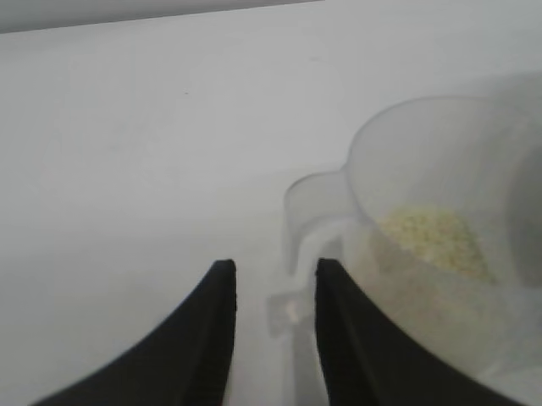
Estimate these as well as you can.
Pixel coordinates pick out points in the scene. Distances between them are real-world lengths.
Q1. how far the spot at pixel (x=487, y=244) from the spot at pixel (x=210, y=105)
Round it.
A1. about 18 cm

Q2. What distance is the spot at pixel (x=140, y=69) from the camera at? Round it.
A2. about 31 cm

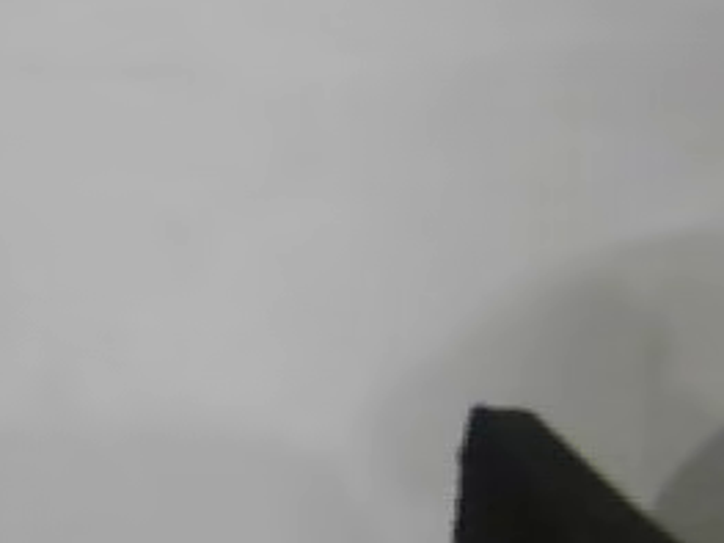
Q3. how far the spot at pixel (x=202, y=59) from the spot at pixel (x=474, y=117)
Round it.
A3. about 8 cm

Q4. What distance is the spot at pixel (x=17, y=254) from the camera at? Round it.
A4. about 31 cm

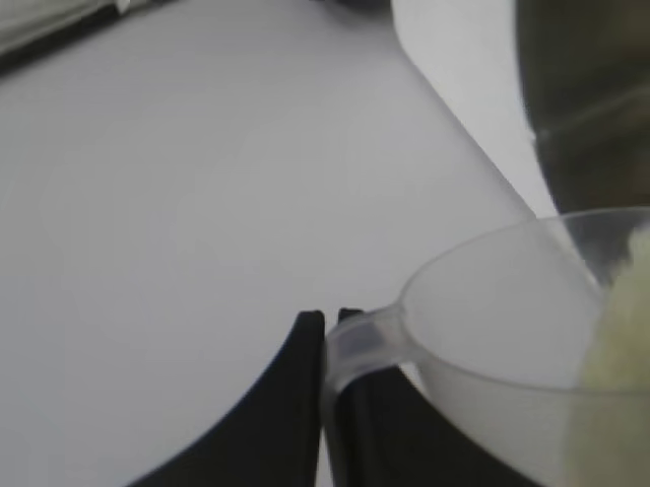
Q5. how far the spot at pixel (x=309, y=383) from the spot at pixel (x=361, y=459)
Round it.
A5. about 2 cm

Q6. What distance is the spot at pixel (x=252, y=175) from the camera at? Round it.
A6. about 53 cm

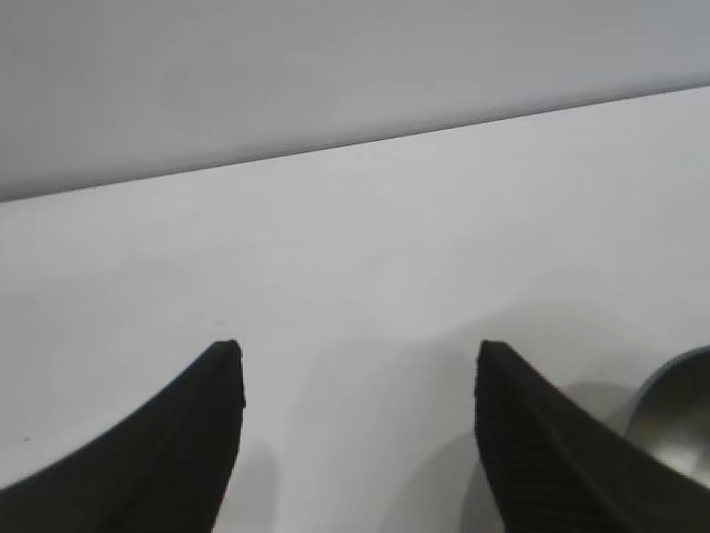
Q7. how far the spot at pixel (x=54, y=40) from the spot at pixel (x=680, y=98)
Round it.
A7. about 56 cm

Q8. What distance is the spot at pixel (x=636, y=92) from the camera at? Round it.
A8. about 56 cm

